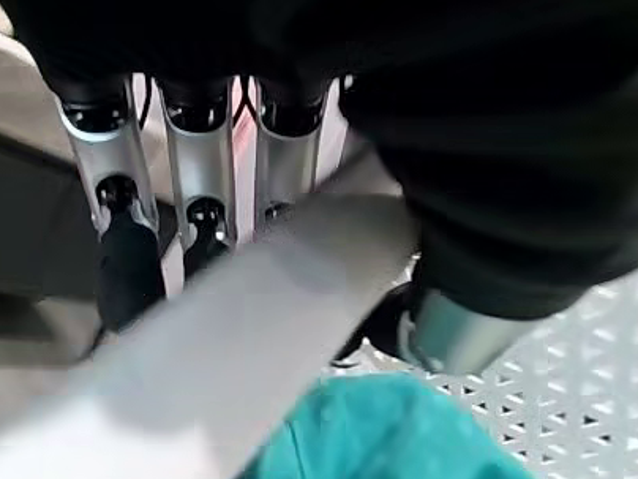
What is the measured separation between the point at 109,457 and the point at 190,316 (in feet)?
0.072

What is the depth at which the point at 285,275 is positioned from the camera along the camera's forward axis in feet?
0.261

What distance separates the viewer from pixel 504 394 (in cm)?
23.2

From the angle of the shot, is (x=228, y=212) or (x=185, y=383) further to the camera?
(x=228, y=212)

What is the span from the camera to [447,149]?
0.065 metres

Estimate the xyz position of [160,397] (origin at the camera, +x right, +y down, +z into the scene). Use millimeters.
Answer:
(-21, 21, 62)

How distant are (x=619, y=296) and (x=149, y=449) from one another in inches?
8.21

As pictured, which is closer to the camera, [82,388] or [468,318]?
[82,388]

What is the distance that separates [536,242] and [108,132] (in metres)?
0.089

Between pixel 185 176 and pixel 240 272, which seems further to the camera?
pixel 185 176

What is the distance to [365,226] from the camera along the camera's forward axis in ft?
0.297

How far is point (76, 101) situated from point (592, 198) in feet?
0.289

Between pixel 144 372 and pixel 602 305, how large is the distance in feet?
0.673

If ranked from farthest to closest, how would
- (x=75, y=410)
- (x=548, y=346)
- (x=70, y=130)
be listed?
(x=548, y=346) > (x=70, y=130) > (x=75, y=410)

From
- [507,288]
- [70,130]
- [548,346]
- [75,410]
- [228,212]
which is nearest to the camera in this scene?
[75,410]

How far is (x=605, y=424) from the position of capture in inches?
8.97

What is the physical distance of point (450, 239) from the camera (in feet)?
0.260

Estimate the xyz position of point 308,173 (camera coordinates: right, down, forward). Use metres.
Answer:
(-0.003, -0.016, 0.126)

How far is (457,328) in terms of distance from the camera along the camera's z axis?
9.1cm

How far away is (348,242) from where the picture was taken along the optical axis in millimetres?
88

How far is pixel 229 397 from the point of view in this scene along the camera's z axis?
67 millimetres

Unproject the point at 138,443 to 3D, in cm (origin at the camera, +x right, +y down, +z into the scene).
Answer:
(-2.3, 2.6, 5.8)

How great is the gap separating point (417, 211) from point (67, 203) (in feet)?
3.440
